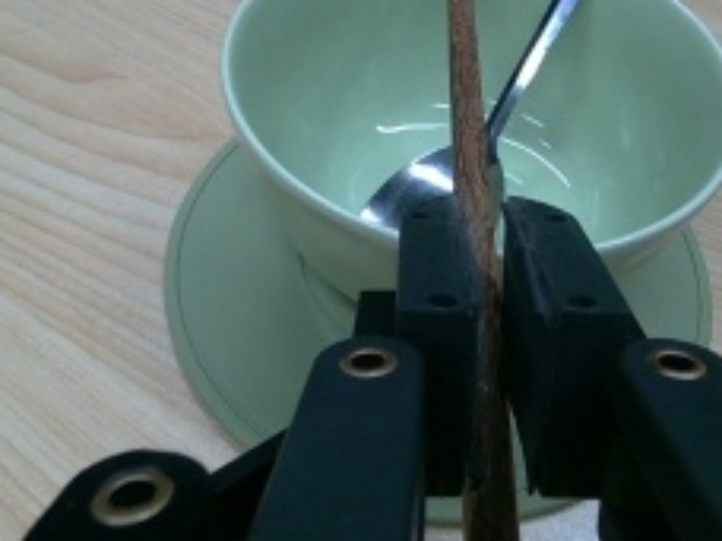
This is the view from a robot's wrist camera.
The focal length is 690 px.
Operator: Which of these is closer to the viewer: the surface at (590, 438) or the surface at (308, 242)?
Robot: surface at (590, 438)
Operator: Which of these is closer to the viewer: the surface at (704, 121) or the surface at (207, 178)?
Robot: surface at (704, 121)
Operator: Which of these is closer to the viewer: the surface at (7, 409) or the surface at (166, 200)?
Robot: surface at (7, 409)
